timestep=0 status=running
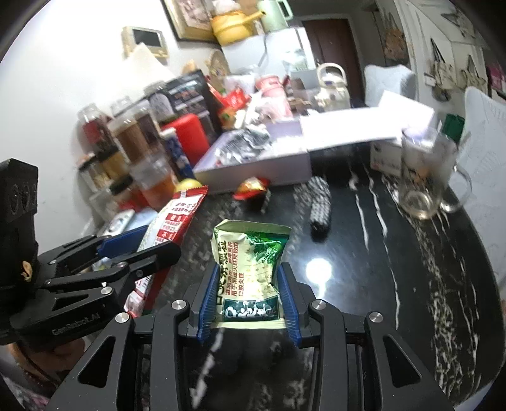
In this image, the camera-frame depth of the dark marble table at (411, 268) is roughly 15.8 centimetres.
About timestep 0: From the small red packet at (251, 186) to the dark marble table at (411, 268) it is 25.9 centimetres.
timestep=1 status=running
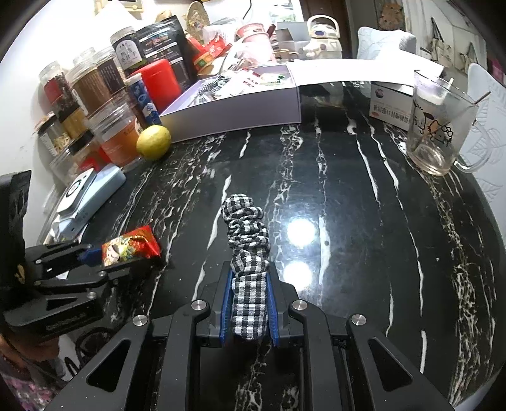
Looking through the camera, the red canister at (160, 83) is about 29.8 centimetres away.
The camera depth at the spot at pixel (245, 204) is 12.5 centimetres.
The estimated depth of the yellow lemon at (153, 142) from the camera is 25.2 centimetres.
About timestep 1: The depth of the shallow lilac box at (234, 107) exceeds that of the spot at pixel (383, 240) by 11.9 centimetres.
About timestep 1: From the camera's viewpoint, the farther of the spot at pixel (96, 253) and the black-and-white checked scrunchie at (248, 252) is the spot at pixel (96, 253).
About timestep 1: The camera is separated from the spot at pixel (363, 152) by 19.7 centimetres.
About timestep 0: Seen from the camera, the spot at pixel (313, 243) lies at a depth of 23.5 centimetres.
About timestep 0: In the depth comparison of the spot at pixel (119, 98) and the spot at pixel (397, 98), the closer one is the spot at pixel (397, 98).
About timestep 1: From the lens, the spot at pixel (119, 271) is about 12.9 centimetres away.
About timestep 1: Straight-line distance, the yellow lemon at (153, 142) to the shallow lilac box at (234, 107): 13.1 centimetres.
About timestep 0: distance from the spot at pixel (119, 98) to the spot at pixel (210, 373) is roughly 65.7 centimetres
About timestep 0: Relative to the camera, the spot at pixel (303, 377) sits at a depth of 12.2 centimetres.
